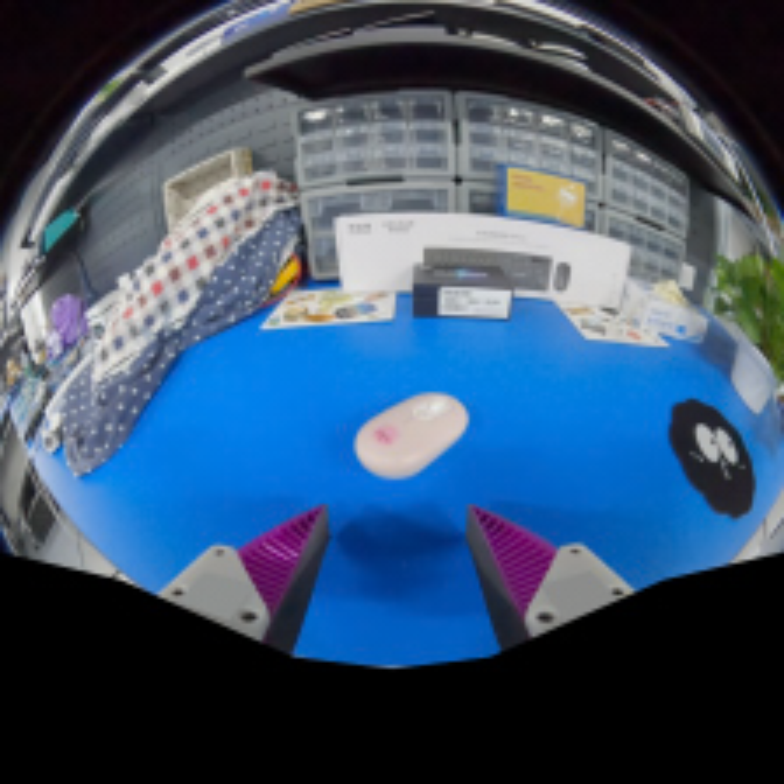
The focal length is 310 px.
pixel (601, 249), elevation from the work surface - 12 centimeters
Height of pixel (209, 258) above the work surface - 13 centimeters
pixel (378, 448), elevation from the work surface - 2 centimeters
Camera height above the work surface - 20 centimeters
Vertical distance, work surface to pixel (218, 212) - 20 centimeters
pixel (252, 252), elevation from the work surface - 11 centimeters
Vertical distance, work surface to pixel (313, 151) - 28 centimeters
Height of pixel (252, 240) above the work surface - 13 centimeters
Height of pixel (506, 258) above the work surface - 7 centimeters
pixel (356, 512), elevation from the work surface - 0 centimeters
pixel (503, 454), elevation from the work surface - 0 centimeters
